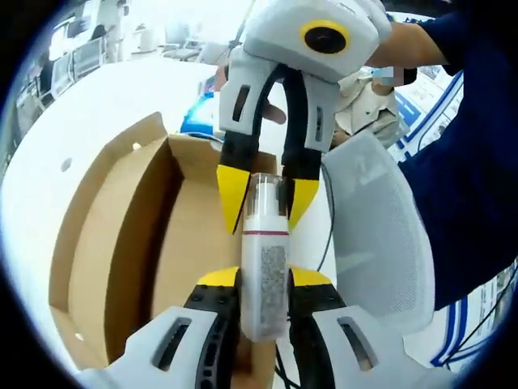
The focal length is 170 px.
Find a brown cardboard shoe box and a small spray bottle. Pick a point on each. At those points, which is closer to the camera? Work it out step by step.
Brown cardboard shoe box: at (142, 232), depth ≈ 15.7 cm
Small spray bottle: at (265, 226), depth ≈ 10.7 cm
Depths: 10.7 < 15.7
Closer to the camera: small spray bottle
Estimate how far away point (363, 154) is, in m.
0.34
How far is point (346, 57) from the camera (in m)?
0.07
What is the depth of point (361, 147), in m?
0.35
